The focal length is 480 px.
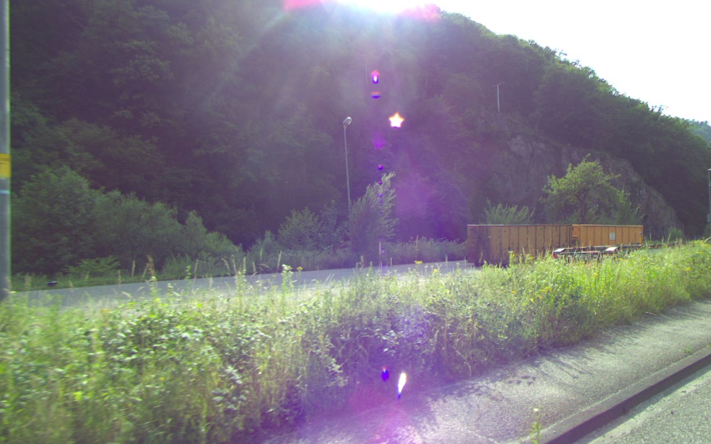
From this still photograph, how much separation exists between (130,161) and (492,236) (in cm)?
5396

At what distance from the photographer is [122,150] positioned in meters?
62.8

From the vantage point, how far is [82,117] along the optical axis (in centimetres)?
7733

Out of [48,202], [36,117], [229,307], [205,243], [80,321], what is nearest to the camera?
[80,321]

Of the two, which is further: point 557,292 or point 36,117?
point 36,117

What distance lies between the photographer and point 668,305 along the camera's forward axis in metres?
7.87

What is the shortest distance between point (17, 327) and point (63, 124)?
204 ft

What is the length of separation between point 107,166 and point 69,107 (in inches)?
705

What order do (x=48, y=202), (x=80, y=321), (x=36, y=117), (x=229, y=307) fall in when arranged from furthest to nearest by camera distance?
(x=36, y=117), (x=48, y=202), (x=229, y=307), (x=80, y=321)

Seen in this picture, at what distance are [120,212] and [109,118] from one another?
54.6 meters

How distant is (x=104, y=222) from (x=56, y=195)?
9.31ft

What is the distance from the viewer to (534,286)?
6.46 meters

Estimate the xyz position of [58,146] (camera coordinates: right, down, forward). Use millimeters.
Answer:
(-37059, -9058, 61567)

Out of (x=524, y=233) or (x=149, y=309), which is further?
(x=524, y=233)

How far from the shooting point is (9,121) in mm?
62995

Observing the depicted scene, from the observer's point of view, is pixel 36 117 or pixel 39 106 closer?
pixel 36 117

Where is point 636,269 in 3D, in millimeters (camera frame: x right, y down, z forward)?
(4881, 800, 8025)

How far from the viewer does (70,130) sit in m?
71.4

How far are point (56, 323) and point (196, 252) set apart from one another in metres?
21.0

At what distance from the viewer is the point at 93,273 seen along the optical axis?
2422cm

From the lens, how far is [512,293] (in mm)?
6583

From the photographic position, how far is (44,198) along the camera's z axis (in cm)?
2734

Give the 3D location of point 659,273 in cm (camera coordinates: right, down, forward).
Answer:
(613, 101, 930)
